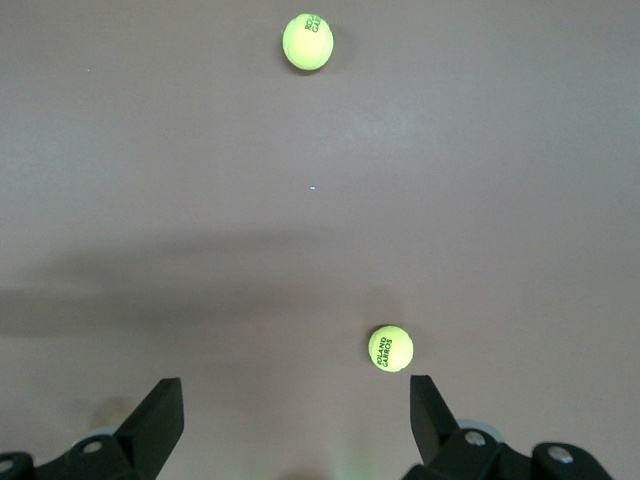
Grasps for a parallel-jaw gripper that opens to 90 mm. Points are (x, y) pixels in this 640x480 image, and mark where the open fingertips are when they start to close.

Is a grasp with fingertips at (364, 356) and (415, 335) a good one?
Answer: Yes

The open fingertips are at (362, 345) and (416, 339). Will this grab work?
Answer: Yes

